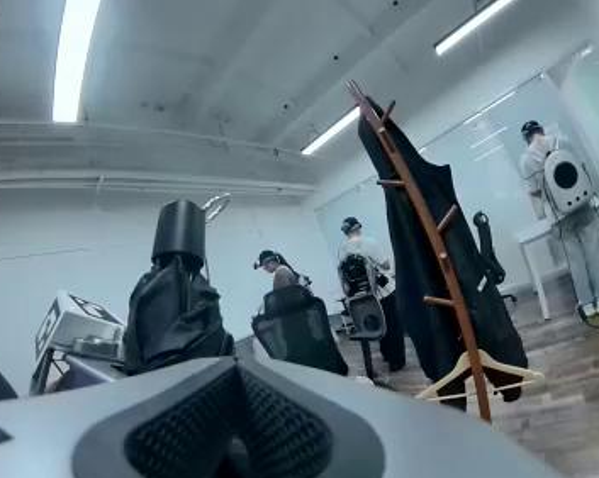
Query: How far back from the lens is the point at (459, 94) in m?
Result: around 3.39 meters
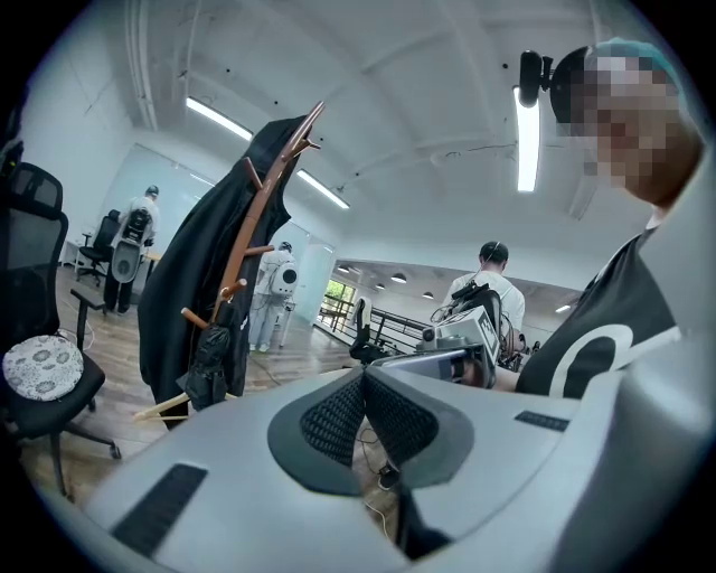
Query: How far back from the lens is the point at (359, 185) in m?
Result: around 3.43 meters
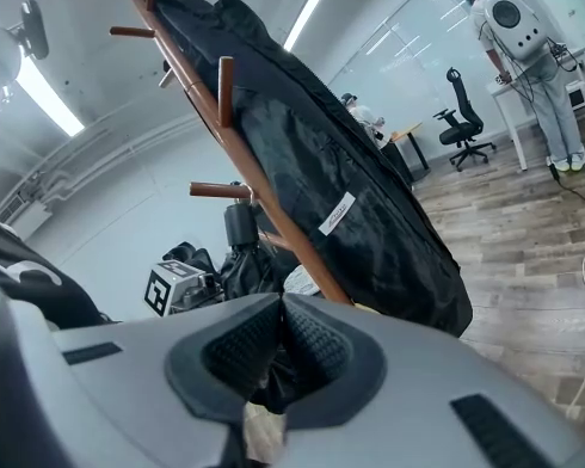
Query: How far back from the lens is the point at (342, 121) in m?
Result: around 0.21 meters
